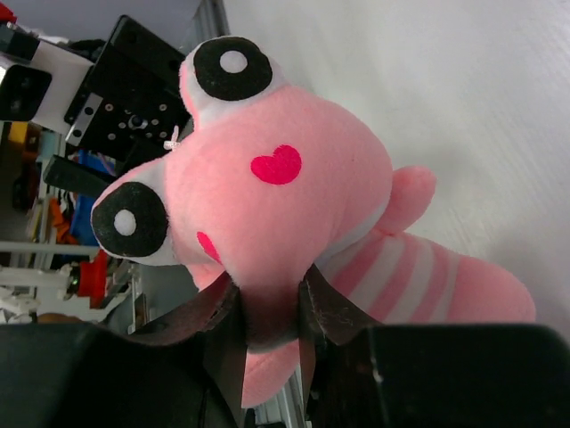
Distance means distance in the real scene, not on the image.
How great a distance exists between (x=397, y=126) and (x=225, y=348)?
0.28 meters

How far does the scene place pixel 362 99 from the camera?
353 mm

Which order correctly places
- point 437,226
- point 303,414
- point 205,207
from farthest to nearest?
point 303,414
point 437,226
point 205,207

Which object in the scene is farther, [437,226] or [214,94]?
[437,226]

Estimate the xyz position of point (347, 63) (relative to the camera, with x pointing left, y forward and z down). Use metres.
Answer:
(-0.065, 0.375, -0.163)

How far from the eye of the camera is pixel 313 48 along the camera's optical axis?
42.7cm

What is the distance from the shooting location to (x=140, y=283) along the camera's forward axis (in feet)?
2.85

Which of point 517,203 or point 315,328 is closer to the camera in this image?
point 315,328

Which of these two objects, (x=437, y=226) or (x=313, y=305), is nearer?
(x=313, y=305)

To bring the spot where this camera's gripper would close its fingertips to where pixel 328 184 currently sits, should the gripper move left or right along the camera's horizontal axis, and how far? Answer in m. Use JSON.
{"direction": "right", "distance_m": 0.020}

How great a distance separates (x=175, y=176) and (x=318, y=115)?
2.30 inches

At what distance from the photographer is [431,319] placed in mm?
153

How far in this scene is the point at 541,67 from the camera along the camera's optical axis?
0.753 ft

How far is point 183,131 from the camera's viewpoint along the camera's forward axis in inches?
12.64

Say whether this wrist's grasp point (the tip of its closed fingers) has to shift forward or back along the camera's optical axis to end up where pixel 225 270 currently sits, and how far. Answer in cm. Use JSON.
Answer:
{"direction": "back", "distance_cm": 3.1}

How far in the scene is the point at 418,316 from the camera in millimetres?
154

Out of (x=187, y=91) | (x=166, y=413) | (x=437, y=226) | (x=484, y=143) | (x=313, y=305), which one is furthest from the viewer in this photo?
(x=437, y=226)

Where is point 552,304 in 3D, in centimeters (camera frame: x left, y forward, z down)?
(-16.1, 21.1, 5.3)

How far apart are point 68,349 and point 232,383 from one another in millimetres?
75

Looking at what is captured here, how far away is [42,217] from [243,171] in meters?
2.17

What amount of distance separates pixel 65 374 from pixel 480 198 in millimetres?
273

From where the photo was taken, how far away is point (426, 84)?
0.30m

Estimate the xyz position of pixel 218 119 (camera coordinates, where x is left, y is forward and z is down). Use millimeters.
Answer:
(26, 133, -37)

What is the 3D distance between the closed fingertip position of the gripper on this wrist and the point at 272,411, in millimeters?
330

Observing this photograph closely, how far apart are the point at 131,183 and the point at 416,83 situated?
0.26 m

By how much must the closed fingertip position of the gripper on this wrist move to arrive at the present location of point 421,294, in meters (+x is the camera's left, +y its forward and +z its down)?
(-0.066, 0.010, 0.016)

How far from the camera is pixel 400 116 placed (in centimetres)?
31.4
